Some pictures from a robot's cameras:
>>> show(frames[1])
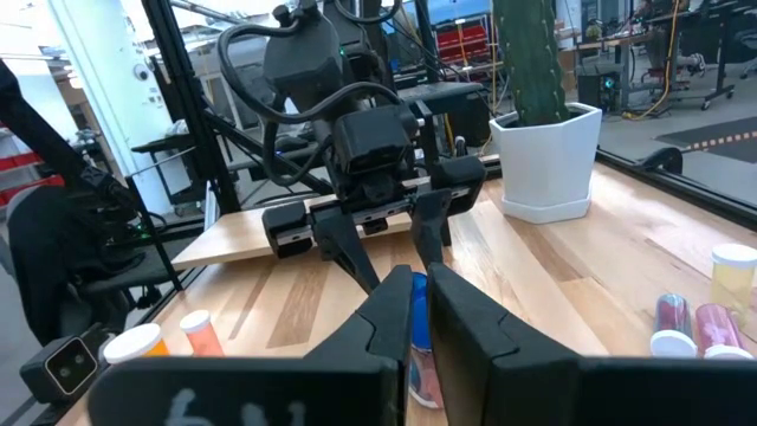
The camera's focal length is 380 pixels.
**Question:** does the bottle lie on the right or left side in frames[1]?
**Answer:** left

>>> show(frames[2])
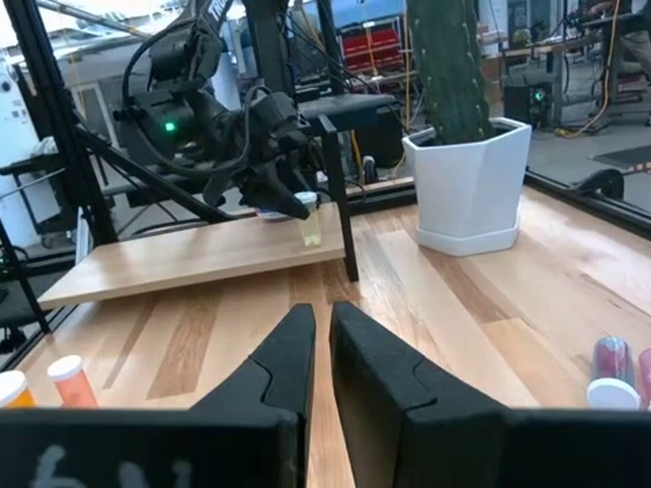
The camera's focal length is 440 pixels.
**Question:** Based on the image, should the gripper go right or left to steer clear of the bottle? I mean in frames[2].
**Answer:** left

